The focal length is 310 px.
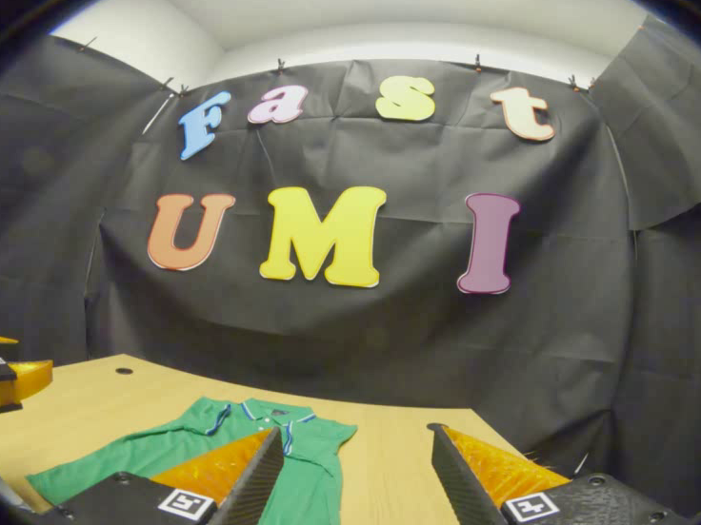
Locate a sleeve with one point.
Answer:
(112,466)

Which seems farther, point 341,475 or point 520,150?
point 520,150

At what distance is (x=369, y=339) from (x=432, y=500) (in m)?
0.544

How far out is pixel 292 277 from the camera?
86.8 cm

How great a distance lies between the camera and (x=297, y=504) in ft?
0.942

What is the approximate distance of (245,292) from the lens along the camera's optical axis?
2.869 feet

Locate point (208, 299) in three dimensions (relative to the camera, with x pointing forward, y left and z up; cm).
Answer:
(87.7, 44.9, -11.9)

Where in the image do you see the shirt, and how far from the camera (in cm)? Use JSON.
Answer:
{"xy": [312, 517], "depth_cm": 25.8}

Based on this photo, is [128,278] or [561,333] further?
[128,278]

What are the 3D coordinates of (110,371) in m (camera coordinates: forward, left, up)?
(0.643, 0.732, -0.336)

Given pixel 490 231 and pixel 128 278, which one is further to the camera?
pixel 128 278

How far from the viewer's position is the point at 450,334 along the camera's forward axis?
2.570ft

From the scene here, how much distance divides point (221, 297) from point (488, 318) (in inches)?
31.03

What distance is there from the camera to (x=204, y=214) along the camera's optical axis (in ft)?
3.130

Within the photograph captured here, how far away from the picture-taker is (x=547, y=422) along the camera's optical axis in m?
0.596

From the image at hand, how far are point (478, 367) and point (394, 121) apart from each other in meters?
0.917

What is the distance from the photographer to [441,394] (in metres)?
0.770

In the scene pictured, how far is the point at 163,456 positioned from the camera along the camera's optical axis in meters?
0.332

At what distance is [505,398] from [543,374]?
5.35 inches
